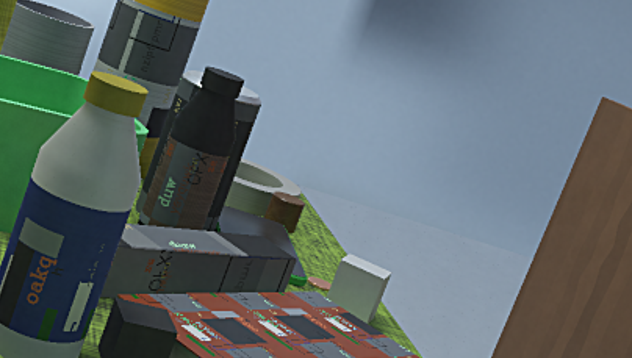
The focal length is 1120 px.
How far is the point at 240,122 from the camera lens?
2.807 ft

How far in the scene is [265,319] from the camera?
70.2cm

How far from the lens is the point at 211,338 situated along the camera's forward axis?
0.638m

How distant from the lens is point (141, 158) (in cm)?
98.3

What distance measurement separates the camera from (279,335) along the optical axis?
2.247 ft

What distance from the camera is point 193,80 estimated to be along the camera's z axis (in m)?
0.851

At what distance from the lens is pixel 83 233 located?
0.551 meters

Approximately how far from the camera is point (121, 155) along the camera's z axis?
0.553 m

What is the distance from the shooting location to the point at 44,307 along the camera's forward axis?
1.828ft
